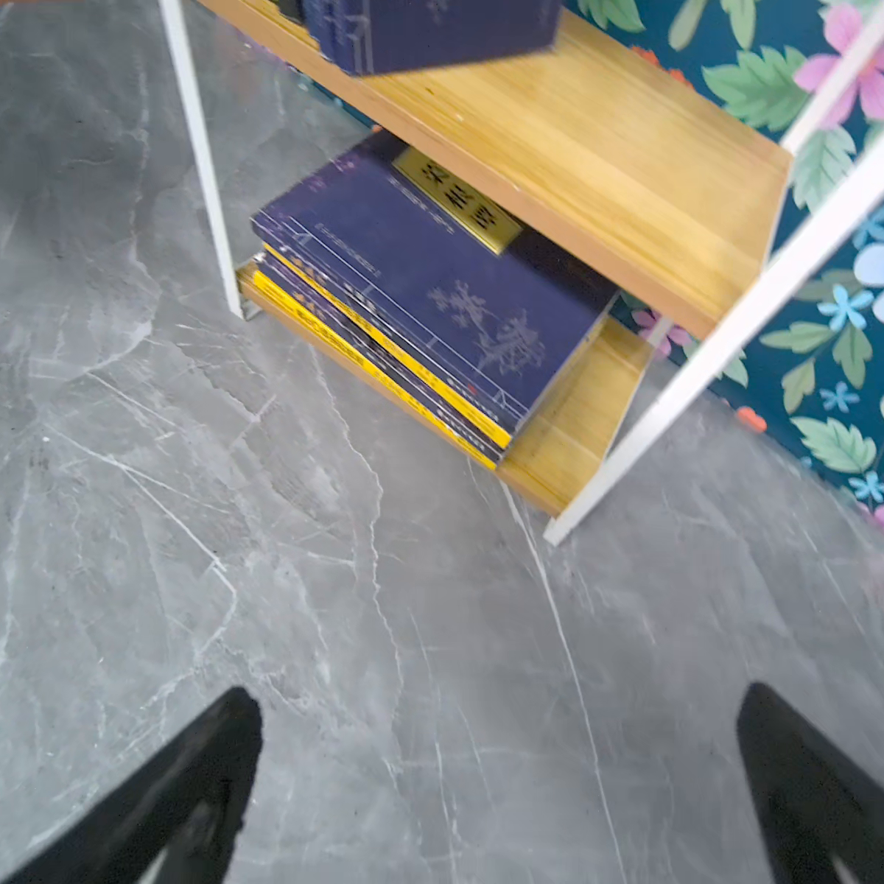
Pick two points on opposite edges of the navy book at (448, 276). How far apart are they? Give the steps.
Physical span ≈ 20.7 cm
Edge pixels: (317, 171), (561, 368)
Span in pixels = √((561 − 317)² + (368 − 171)²) = 314 px
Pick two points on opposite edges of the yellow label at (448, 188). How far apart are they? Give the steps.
Physical span ≈ 9.5 cm
Edge pixels: (404, 150), (511, 242)
Span in pixels = √((511 − 404)² + (242 − 150)²) = 141 px
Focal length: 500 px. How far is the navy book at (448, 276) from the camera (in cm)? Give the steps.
Distance from the camera = focal length × physical span / span in pixels = 500 × 20.7 / 314 = 33.0 cm
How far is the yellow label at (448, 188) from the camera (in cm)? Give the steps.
Distance from the camera = focal length × physical span / span in pixels = 500 × 9.5 / 141 = 33.7 cm
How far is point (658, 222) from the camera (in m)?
0.224
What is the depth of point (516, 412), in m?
0.288
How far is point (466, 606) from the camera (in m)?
0.322
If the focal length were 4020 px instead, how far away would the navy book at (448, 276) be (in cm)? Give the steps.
Distance from the camera = focal length × physical span / span in pixels = 4020 × 20.7 / 314 = 265.0 cm
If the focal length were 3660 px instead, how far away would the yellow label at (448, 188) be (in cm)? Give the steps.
Distance from the camera = focal length × physical span / span in pixels = 3660 × 9.5 / 141 = 246.6 cm
